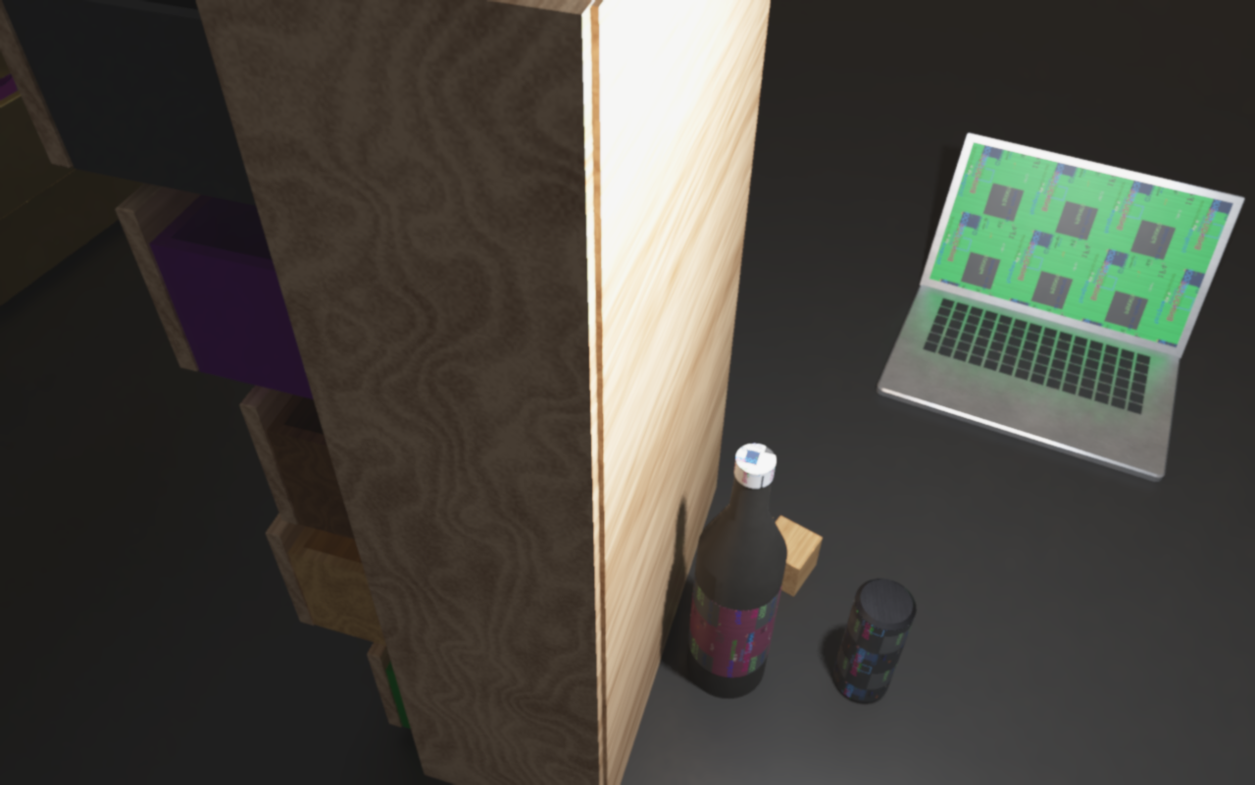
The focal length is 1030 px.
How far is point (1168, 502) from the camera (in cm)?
114.6
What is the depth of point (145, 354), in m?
1.30
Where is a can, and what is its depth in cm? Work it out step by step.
Location: (874, 639)
Opposite edges: (845, 631), (902, 650)
Span in the image = √((902 - 845)² + (650 - 631)²) = 60 px
Physical span ≈ 5.1 cm
Depth = focal length × physical span / span in the image = 1030 × 5.1 / 60 = 87.5 cm
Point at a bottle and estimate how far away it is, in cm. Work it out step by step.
Location: (737, 584)
Opposite edges: (696, 564), (782, 578)
Span in the image = √((782 - 696)² + (578 - 564)²) = 87 px
Physical span ≈ 7.2 cm
Depth = focal length × physical span / span in the image = 1030 × 7.2 / 87 = 85.2 cm
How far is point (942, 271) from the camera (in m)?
1.38
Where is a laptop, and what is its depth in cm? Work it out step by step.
Location: (1061, 302)
Opposite edges: (927, 261), (1188, 336)
Span in the image = √((1188 - 927)² + (336 - 261)²) = 272 px
Physical span ≈ 33.2 cm
Depth = focal length × physical span / span in the image = 1030 × 33.2 / 272 = 125.7 cm
